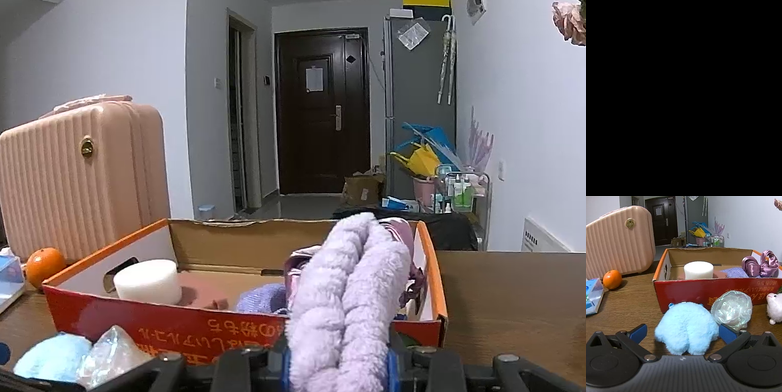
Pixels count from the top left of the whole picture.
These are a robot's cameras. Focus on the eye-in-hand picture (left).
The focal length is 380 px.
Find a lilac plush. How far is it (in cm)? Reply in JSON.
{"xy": [349, 313], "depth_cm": 12.4}
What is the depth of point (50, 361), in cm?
20.9
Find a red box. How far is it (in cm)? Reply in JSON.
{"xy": [247, 328], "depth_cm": 22.7}
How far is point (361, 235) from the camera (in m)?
0.158
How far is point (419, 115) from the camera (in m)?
2.785
